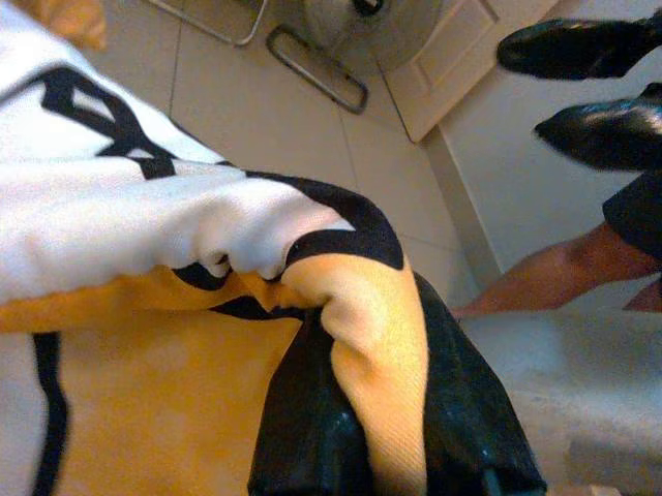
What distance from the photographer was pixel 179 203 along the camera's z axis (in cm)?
7.5

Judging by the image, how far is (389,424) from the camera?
5.6 cm

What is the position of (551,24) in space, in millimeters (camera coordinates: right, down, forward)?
(107, -110, 206)

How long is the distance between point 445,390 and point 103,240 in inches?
2.52

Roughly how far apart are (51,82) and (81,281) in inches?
3.29

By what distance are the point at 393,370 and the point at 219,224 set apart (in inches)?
1.53

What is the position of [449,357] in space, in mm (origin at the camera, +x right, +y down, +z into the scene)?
(17, 16, 61)

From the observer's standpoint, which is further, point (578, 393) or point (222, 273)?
point (578, 393)

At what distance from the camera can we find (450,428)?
5.4 centimetres

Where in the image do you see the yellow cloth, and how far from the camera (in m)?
(372, 352), 0.056 m

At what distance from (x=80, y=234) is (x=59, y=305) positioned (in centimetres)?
2.4

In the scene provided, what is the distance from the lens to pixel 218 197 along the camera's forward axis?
0.073 meters

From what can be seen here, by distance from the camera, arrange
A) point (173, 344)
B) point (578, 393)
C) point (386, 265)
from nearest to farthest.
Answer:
point (386, 265) → point (173, 344) → point (578, 393)

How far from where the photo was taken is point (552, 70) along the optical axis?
0.220 m

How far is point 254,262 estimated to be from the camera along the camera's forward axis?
2.97 inches

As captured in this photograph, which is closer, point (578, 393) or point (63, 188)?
point (63, 188)

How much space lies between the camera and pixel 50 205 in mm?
81

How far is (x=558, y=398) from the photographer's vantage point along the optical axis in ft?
0.643
